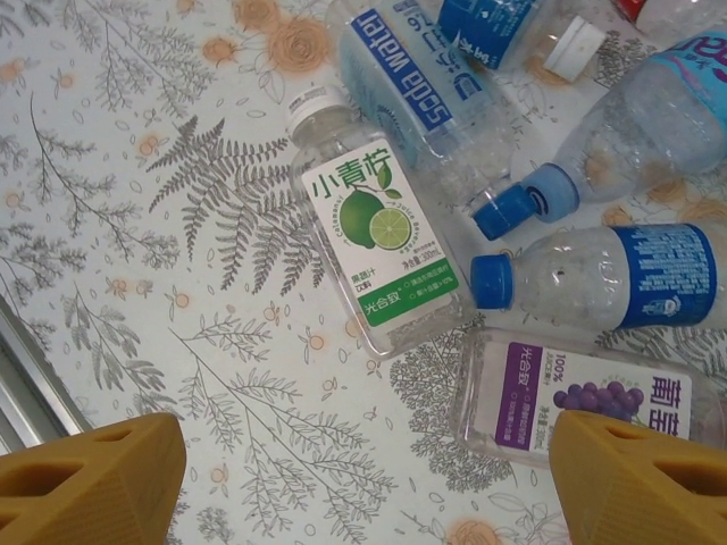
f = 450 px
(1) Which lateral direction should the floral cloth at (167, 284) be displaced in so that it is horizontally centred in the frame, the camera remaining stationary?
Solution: right
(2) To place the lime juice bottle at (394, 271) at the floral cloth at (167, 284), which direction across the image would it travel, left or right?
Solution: left
